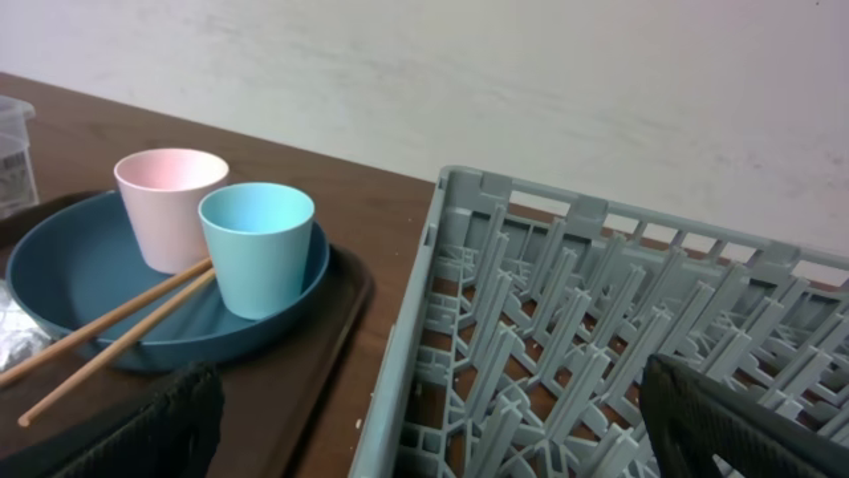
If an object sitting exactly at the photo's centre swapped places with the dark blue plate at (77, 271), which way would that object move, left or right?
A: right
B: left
B
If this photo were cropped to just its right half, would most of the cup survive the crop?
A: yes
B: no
B
